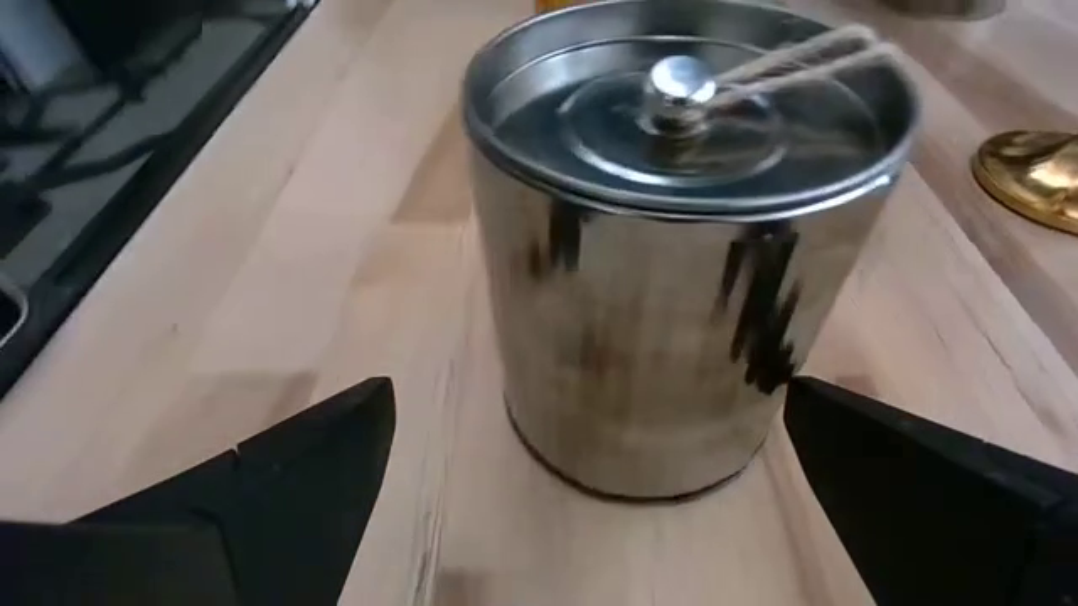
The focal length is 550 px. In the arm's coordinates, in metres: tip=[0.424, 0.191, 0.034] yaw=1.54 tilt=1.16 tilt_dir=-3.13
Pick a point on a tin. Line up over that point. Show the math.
Tin: pixel (683, 236)
Spot straight below the gripper: (602, 398)
Gap right in the image ≈ 0.012 m
Gap up in the image ≈ -0.006 m (measured parallel to the ground, though from here the point appears above the landing spot)
Image right, in the arm's axes = (cos(yaw), sin(yaw)) = (cos(1.54), sin(1.54)) = (0.031, 1.000)
Image up, in the arm's axes = (-sin(yaw), cos(yaw)) = (-1.000, 0.031)
Move = gap right × image right + gap up × image up = 0.012 × (0.031, 1.000) + (-0.006) × (-1.000, 0.031) = (0.006, 0.012) m
Target = tip + move = (0.424, 0.191) + (0.006, 0.012) = (0.430, 0.203) m
Distance to move = √(0.006² + 0.012²) = 0.013 m
Lined up already (within 0.02 m)? 0.013 < 0.02, so yes
